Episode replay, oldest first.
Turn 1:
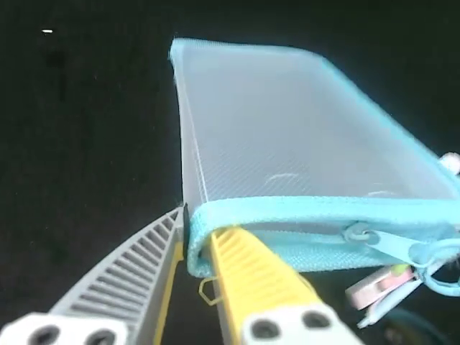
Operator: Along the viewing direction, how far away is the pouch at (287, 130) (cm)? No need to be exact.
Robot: 21
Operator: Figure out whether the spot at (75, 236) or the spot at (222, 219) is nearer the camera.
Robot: spot at (222, 219)
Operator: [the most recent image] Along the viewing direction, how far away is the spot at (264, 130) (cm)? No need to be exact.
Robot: 21
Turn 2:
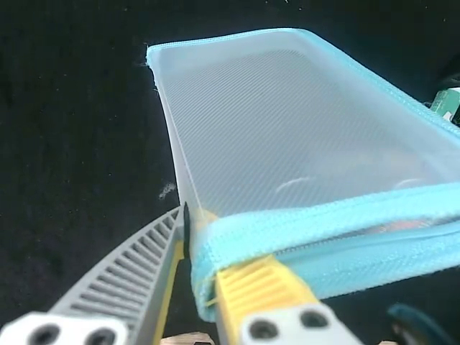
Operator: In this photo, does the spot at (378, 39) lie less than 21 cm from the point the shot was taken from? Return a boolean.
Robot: false
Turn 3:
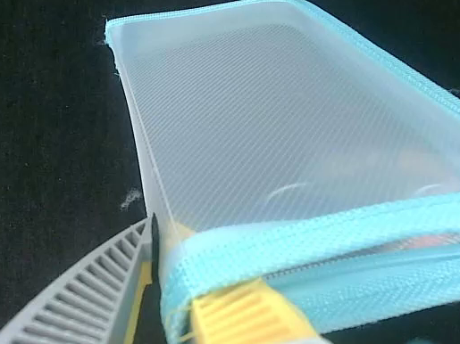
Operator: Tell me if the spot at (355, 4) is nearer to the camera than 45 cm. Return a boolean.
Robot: true
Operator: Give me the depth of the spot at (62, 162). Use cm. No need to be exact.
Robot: 26
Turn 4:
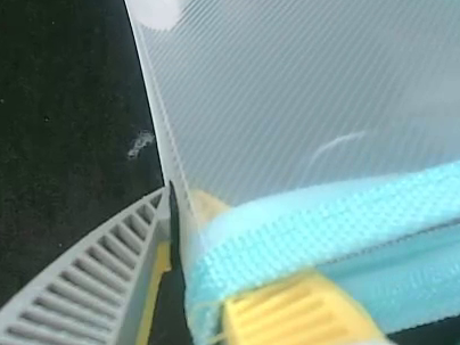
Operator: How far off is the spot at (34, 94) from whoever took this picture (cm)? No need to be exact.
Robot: 26
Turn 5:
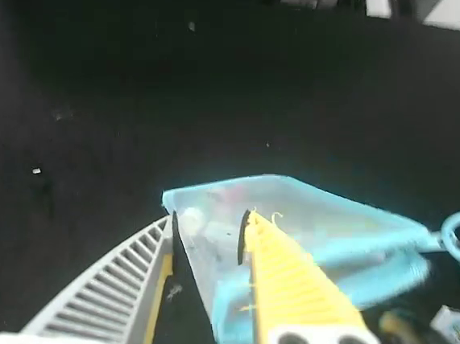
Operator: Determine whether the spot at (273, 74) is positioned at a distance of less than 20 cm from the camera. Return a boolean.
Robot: false
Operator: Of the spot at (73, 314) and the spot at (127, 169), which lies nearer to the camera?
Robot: spot at (73, 314)
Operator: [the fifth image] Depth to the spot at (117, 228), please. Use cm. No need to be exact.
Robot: 36
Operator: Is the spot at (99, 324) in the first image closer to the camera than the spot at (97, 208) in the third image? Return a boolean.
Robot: true
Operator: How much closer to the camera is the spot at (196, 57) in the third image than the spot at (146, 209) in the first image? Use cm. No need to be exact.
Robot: 4
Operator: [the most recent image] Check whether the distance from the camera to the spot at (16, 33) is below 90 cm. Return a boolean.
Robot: true
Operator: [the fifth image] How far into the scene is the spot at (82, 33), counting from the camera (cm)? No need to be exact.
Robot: 45
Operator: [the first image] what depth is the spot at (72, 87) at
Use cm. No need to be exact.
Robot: 28
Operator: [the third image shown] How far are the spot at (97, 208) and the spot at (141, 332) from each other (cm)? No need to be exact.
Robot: 9
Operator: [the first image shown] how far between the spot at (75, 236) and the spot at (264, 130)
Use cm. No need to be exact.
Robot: 19
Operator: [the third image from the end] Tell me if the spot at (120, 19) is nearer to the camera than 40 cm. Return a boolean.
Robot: true
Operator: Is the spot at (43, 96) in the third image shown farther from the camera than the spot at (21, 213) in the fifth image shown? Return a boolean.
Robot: false
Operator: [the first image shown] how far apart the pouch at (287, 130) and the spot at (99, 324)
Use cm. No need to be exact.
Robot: 16
